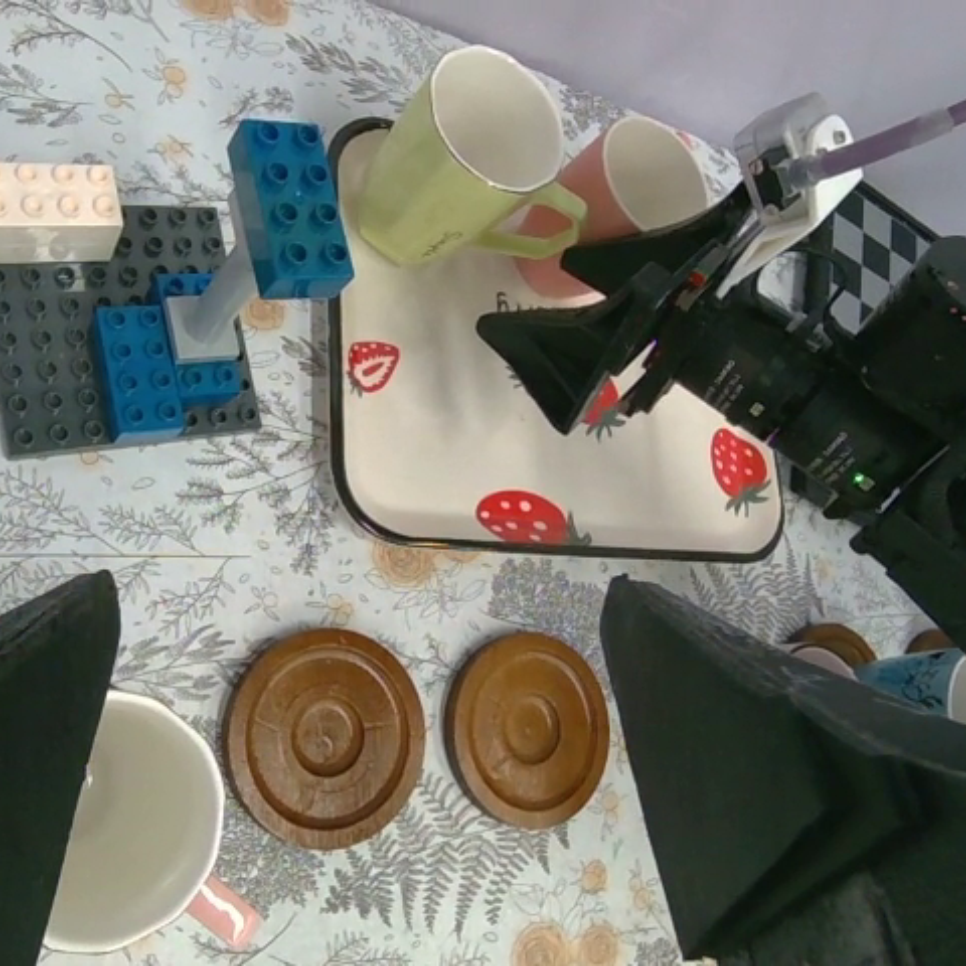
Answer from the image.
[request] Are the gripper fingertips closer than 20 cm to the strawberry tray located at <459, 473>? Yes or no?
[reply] no
